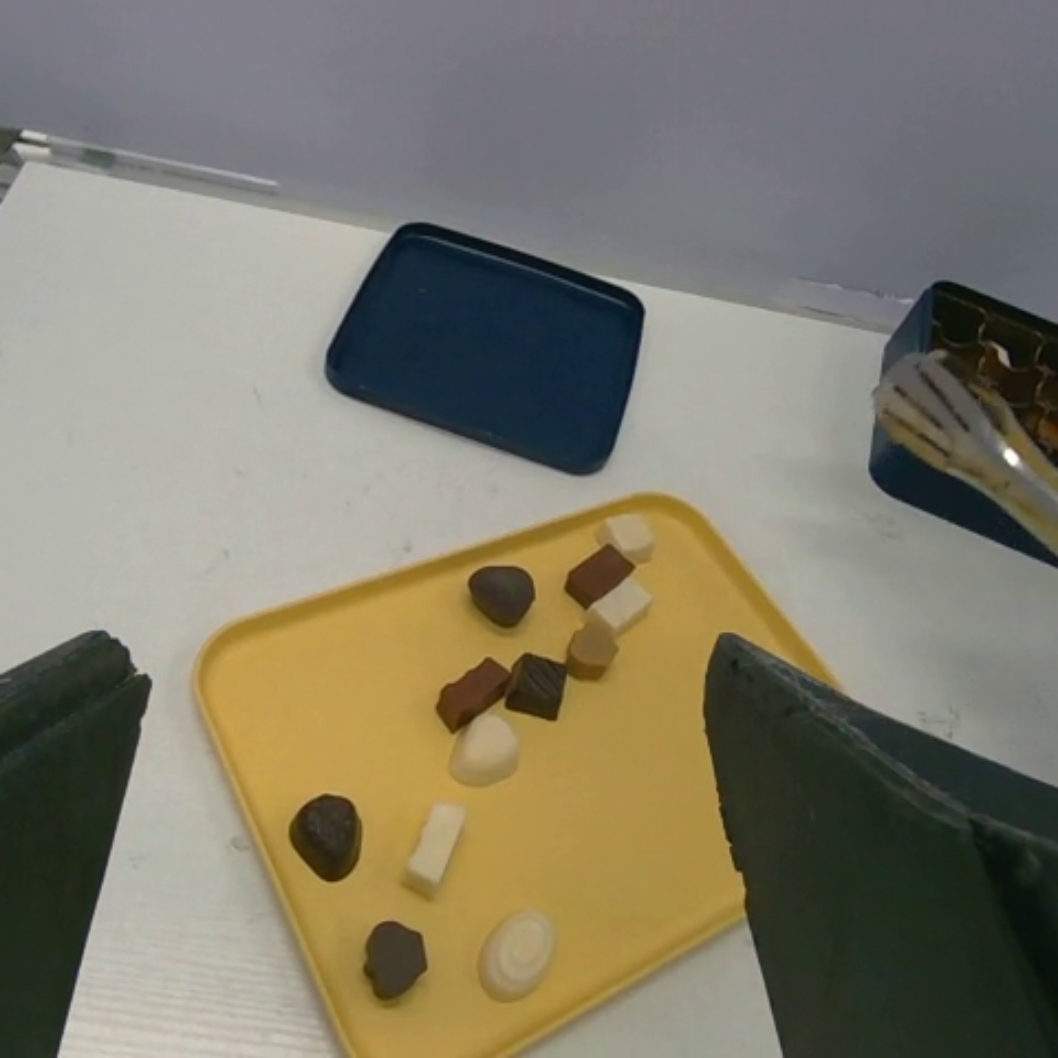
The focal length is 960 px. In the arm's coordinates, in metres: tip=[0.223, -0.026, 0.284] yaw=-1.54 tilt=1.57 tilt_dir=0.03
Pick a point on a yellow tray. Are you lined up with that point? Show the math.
Yellow tray: pixel (596, 847)
Where the gripper would land, going straight down: (280, 1034)
Gap right in the picture ≈ 0.132 m
Gap up in the picture ≈ 0.084 m
Picture right, in the arm's axes = (cos(yaw), sin(yaw)) = (cos(-1.54), sin(-1.54)) = (0.031, -1.000)
Picture up, in the arm's axes = (-sin(yaw), cos(yaw)) = (1.000, 0.031)
Move = gap right × picture right + gap up × picture up = 0.132 × (0.031, -1.000) + 0.084 × (1.000, 0.031) = (0.088, -0.129) m
Target = tip + move = (0.223, -0.026) + (0.088, -0.129) = (0.311, -0.155) m
Distance to move = √(0.088² + (-0.129)²) = 0.156 m
Lined up (within 0.02 m)? 0.156 ≥ 0.02, so no
